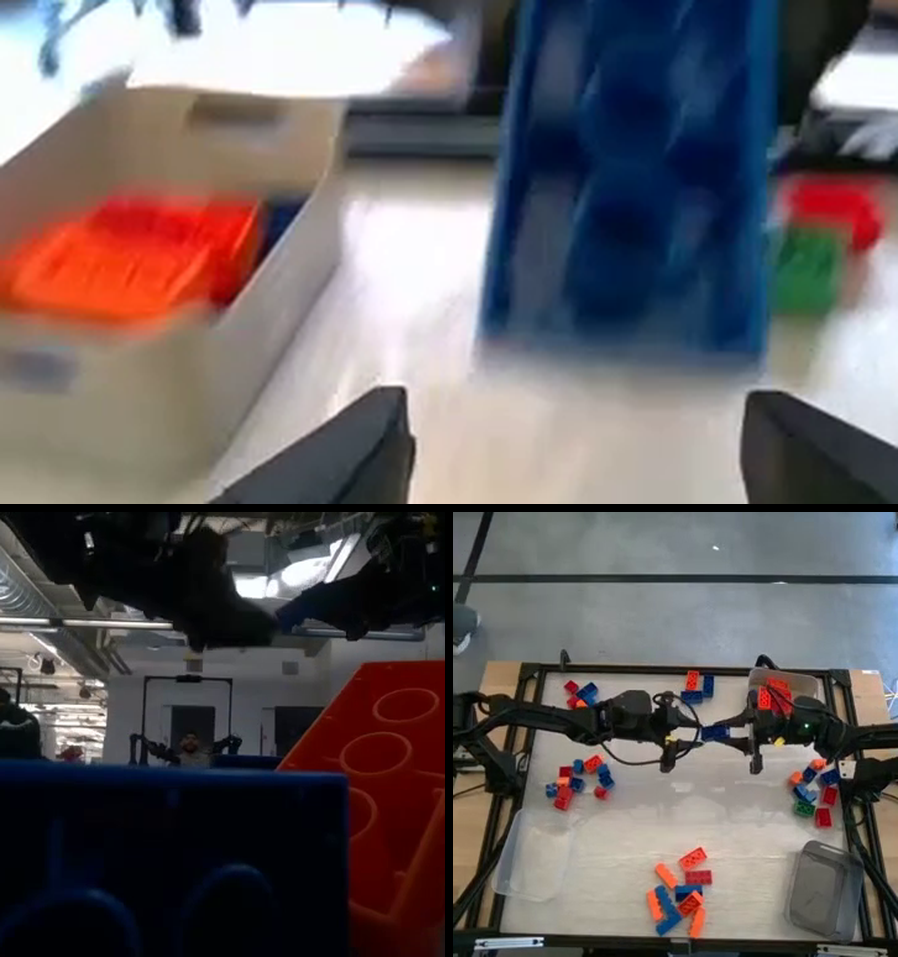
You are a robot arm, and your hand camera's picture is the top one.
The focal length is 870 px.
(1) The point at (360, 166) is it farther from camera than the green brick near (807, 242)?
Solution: Yep
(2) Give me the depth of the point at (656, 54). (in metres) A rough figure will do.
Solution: The point at (656, 54) sits about 0.11 metres away.
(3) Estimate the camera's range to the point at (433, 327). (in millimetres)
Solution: 418 millimetres.
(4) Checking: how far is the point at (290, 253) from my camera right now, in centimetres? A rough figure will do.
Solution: The camera is 39 centimetres from the point at (290, 253).
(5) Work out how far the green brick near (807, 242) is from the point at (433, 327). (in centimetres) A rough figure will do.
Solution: Looks like 19 centimetres.
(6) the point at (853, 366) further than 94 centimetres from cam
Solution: Nope
